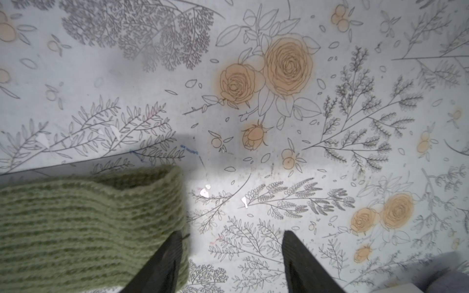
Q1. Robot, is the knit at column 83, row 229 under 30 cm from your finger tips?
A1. yes

